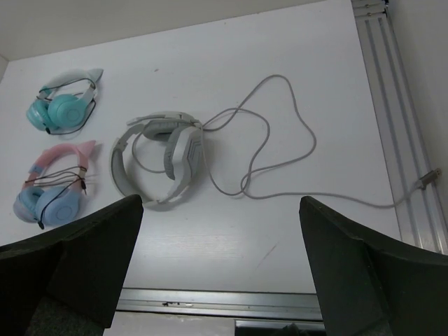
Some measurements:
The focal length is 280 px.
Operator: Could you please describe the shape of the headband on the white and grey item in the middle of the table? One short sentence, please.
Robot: The headband is curved in an arch.
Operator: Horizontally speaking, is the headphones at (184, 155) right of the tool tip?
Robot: No
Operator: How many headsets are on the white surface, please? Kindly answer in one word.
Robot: Three
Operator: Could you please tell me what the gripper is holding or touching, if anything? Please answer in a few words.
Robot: Nothing, it is empty.
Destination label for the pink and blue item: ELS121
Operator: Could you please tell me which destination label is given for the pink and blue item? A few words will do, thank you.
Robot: ELS121
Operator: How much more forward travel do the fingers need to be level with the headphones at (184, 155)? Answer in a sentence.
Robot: In the pointing direction, the distance still to close between the jaws and the headphones at (184, 155) is 27.5 cm.
